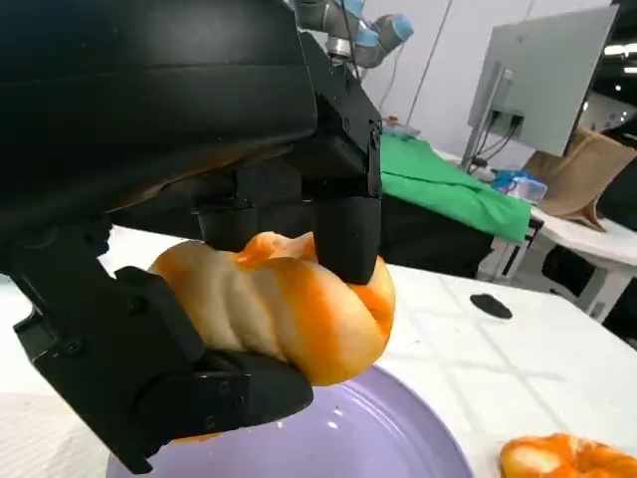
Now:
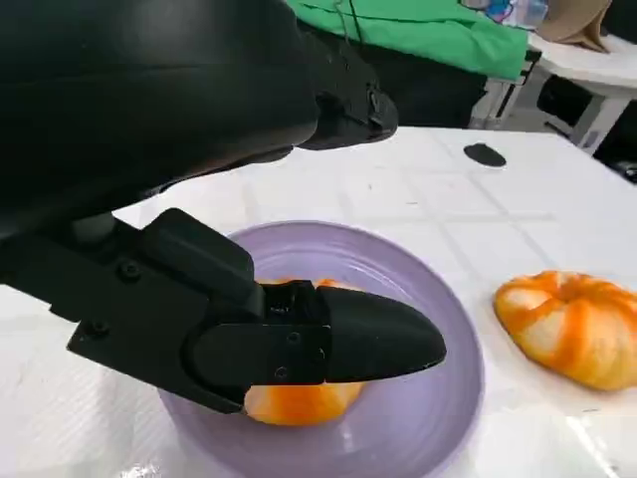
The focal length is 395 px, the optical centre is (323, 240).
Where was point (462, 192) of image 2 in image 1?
[467, 339]
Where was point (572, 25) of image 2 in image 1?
[570, 205]
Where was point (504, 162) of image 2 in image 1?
[510, 316]
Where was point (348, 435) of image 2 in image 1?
out of view
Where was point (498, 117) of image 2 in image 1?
[504, 274]
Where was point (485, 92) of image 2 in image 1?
[491, 249]
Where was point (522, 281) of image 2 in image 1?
[531, 440]
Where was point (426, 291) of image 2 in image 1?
[426, 435]
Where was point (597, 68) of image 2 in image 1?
[596, 243]
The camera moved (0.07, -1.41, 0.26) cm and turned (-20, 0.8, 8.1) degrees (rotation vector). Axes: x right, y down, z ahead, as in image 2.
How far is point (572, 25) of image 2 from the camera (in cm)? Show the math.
Match in image 1: (570, 205)
Lens distortion: small
With the camera's turn undone = (570, 205) rotated by (20, -0.8, -8.1) degrees = (572, 17)
Parallax in y = 17 - 25 = -8 px, too small to triangulate
Depth by eye: about 92.0 cm
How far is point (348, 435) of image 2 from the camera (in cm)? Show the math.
Match in image 1: out of view, so can't triangulate
Depth by eye: about 21.7 cm
